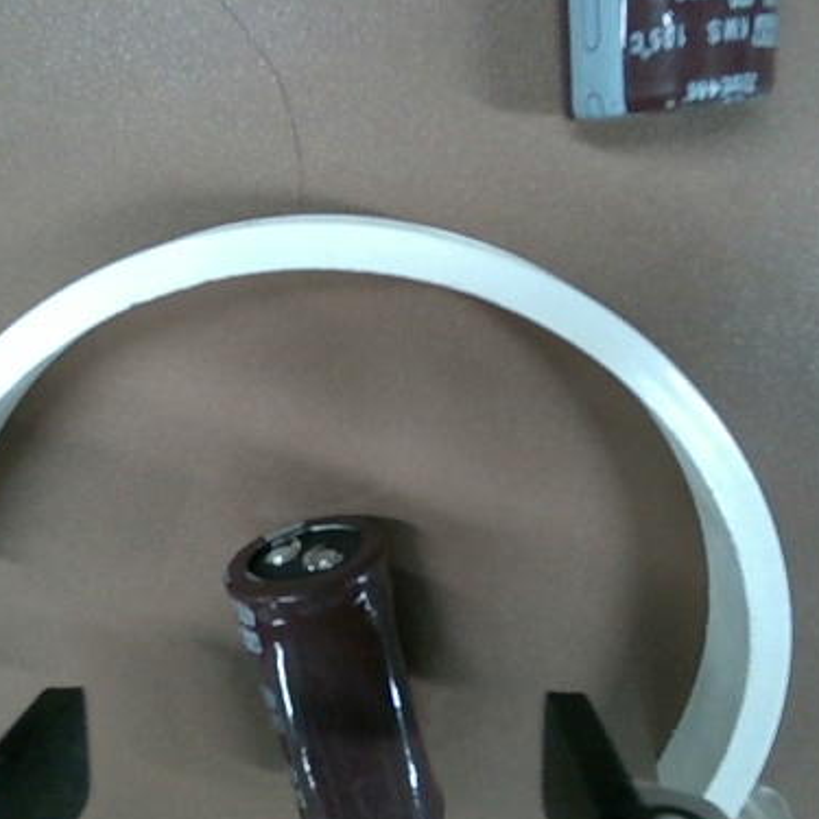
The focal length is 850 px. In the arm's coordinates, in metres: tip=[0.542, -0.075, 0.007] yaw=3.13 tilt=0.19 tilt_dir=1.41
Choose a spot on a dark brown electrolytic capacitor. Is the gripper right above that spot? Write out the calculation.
Dark brown electrolytic capacitor: pixel (341, 689)
Where the gripper would land: (314, 744)
Gap right in the image ≈ 0.007 m
Gap up in the image ≈ 0.020 m
Image right, in the arm's axes = (cos(yaw), sin(yaw)) = (cos(3.13), sin(3.13)) = (-1.000, 0.012)
Image up, in the arm's axes = (-sin(yaw), cos(yaw)) = (-0.012, -1.000)
Move = gap right * image right + gap up * image up = 0.007 * (-1.000, 0.012) + 0.020 * (-0.012, -1.000) = (-0.007, -0.020) m
New position = tip + move = (0.542, -0.075) + (-0.007, -0.020) = (0.535, -0.095) m
Length of the move = sqrt((-0.007)^2 + (-0.020)^2) = 0.021 m
Lined up (within 0.02 m)? 0.021 >= 0.02, so no
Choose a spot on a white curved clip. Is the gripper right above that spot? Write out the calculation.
White curved clip: pixel (319, 252)
Where the gripper would land: (314, 744)
Gap right in the image ≈ 0.006 m
Gap up in the image ≈ 0.095 m
Image right, in the arm's axes = (cos(yaw), sin(yaw)) = (cos(3.13), sin(3.13)) = (-1.000, 0.012)
Image up, in the arm's axes = (-sin(yaw), cos(yaw)) = (-0.012, -1.000)
Move = gap right * image right + gap up * image up = 0.006 * (-1.000, 0.012) + 0.095 * (-0.012, -1.000) = (-0.007, -0.095) m
New position = tip + move = (0.542, -0.075) + (-0.007, -0.095) = (0.535, -0.170) m
Length of the move = sqrt((-0.007)^2 + (-0.095)^2) = 0.095 m
Lined up (within 0.02 m)? 0.095 >= 0.02, so no
